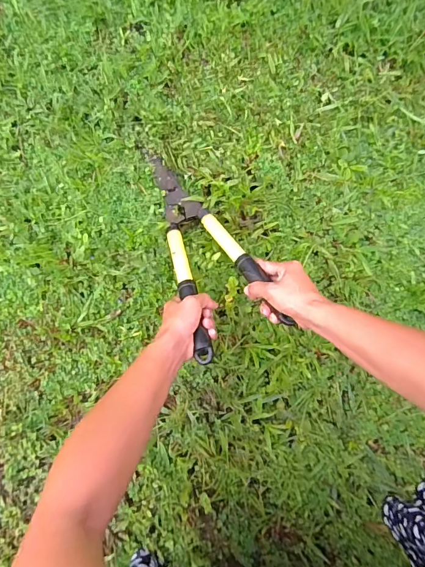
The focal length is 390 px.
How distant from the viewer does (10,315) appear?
68.1 cm

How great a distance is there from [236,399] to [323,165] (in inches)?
17.97

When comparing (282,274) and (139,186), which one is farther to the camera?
(139,186)

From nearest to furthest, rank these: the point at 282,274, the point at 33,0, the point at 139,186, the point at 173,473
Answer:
the point at 282,274
the point at 173,473
the point at 139,186
the point at 33,0

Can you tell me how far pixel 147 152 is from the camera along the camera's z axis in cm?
74.5

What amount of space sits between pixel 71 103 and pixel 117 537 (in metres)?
0.79

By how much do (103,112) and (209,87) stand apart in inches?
8.92

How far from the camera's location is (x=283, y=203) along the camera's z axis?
0.72 m

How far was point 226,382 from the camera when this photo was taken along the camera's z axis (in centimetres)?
64.6

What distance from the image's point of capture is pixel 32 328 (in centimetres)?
67.8

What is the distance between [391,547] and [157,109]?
0.84m

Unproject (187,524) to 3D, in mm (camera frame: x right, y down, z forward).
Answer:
(-39, 364, 596)

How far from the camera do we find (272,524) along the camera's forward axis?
1.949 feet

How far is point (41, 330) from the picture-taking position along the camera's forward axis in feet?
2.22

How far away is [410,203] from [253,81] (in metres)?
0.40

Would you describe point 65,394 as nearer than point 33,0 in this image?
Yes

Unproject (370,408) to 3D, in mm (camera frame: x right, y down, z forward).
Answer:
(252, 199, 629)

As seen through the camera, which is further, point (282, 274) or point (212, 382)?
point (212, 382)

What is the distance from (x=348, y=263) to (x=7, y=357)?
60.9cm

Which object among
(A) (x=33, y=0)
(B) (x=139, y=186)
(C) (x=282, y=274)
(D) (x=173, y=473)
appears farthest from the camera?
(A) (x=33, y=0)

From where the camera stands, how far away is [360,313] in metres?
0.47

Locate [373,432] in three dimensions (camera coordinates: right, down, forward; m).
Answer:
(0.252, 0.233, 0.621)

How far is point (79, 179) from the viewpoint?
0.74m
